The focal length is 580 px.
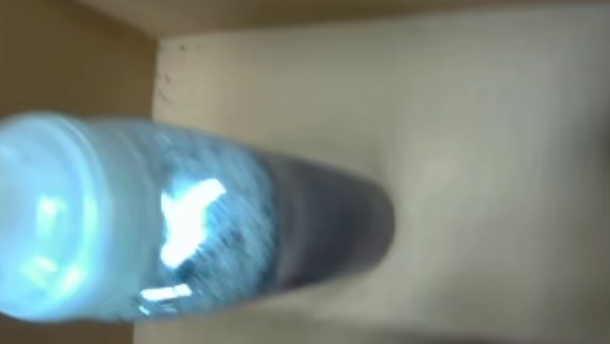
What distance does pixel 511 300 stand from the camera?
191 millimetres

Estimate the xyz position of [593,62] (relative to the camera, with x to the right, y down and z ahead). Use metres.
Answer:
(0.089, -0.034, 0.189)

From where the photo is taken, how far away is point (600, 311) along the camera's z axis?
181 mm

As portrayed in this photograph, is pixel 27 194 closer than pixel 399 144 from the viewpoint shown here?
Yes

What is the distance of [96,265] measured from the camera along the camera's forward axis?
0.330 feet

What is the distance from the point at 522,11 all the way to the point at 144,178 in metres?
0.145

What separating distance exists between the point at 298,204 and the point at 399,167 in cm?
7.5

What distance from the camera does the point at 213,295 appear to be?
0.124 m

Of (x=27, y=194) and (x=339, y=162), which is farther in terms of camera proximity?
(x=339, y=162)

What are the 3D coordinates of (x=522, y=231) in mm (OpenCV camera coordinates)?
(70, 19, 193)

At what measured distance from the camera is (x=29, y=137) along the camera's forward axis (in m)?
0.103

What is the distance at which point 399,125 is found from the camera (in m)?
0.211

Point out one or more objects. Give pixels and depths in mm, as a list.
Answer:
- bottle [204,229]: 117 mm

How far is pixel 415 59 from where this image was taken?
0.691ft

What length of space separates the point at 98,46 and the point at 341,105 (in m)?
0.097

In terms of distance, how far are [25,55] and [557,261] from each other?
0.186 meters

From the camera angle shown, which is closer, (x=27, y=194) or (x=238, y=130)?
(x=27, y=194)

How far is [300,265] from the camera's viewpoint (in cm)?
15.0
